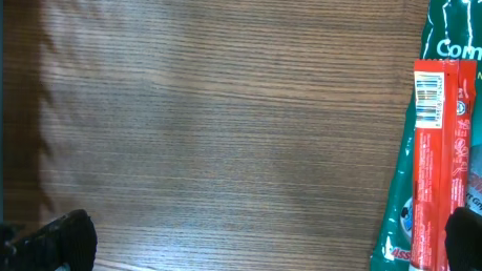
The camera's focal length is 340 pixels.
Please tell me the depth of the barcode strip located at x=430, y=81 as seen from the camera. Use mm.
Maybe 193 mm.
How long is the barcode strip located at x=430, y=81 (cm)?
Around 3 cm long.
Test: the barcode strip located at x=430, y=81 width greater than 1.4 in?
Nope
